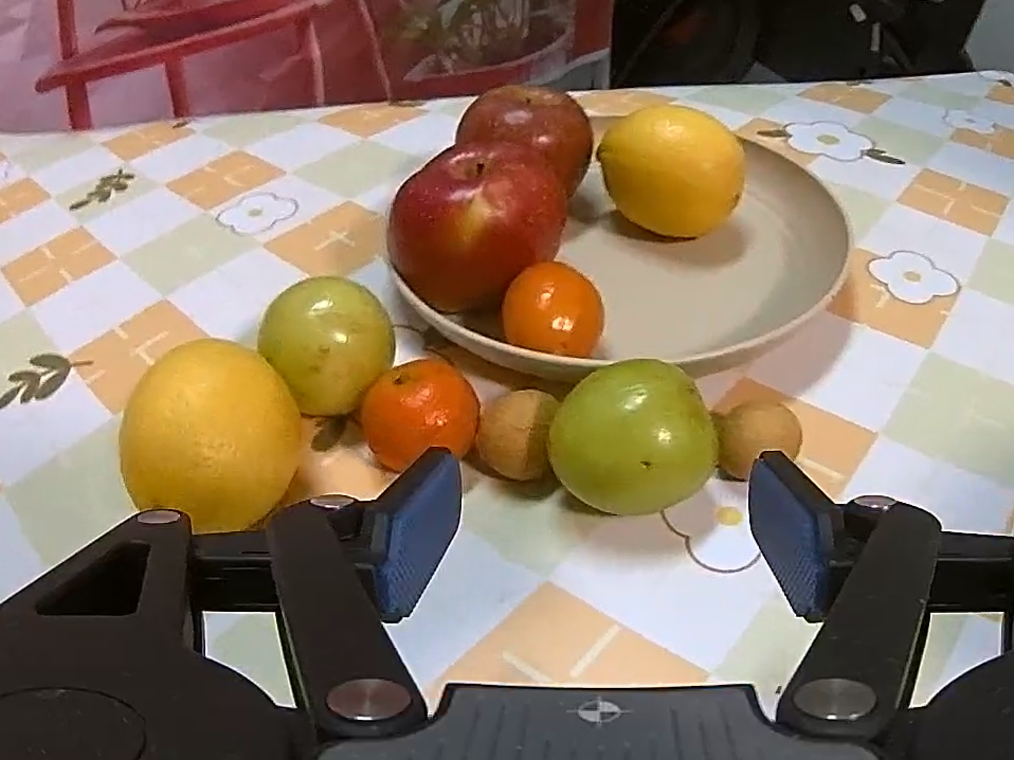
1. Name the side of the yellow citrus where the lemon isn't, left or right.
Left
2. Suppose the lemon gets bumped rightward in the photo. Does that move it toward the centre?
No
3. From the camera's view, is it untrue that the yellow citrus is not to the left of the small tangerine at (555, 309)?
Yes
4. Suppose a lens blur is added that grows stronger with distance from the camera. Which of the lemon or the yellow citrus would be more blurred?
The lemon
